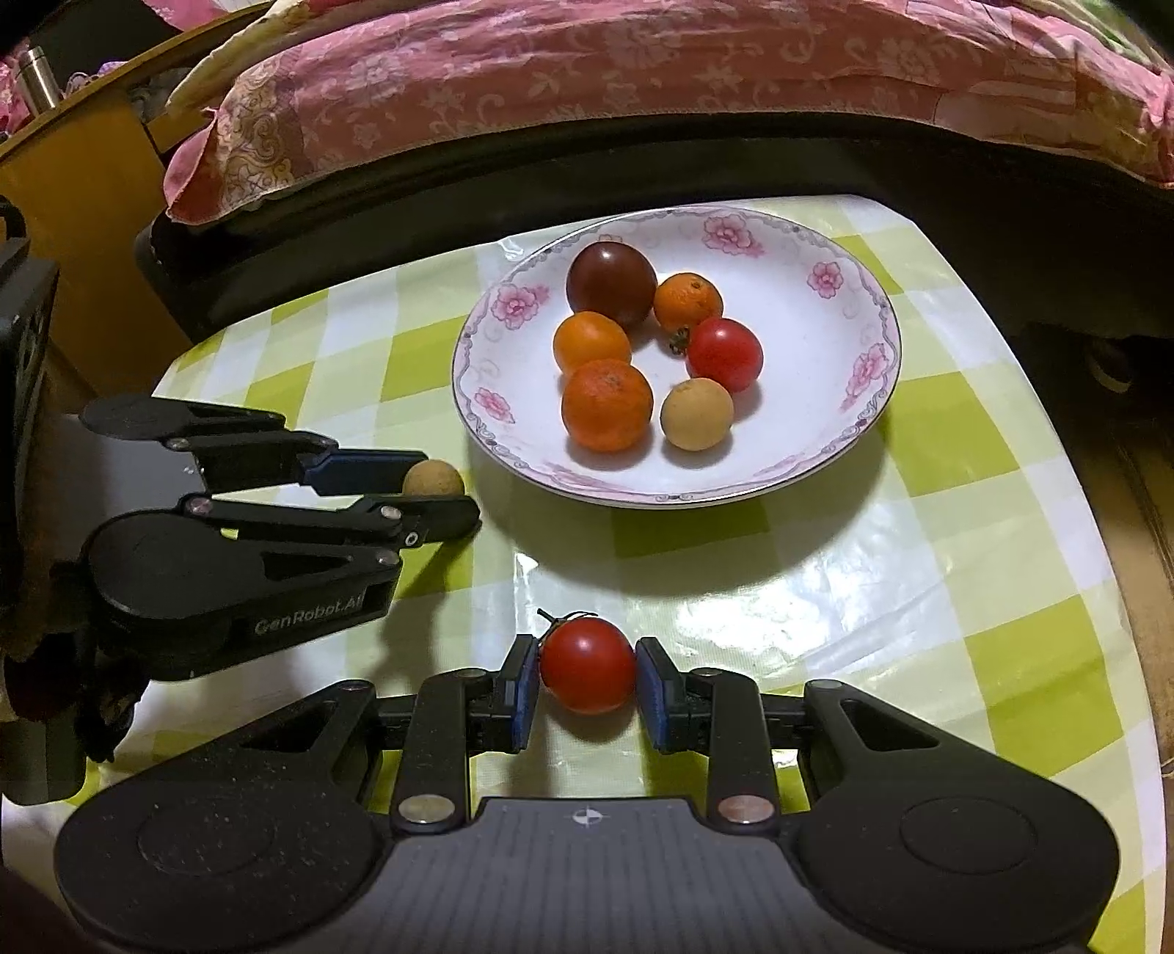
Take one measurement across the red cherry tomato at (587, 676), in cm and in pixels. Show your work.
Actual span ≈ 2.7 cm
Endpoints: (586, 612), (588, 715)
Span in the image = √((588 − 586)² + (715 − 612)²) = 103 px
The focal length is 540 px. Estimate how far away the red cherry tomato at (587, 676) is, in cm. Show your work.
Depth = focal length × actual span ÷ span in the image = 540 × 2.7 ÷ 103 = 14.2 cm
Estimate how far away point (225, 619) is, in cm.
10.3
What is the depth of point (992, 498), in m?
0.166
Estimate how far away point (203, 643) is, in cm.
10.0
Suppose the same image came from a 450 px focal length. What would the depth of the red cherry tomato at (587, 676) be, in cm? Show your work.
Depth = focal length × actual span ÷ span in the image = 450 × 2.7 ÷ 103 = 11.8 cm
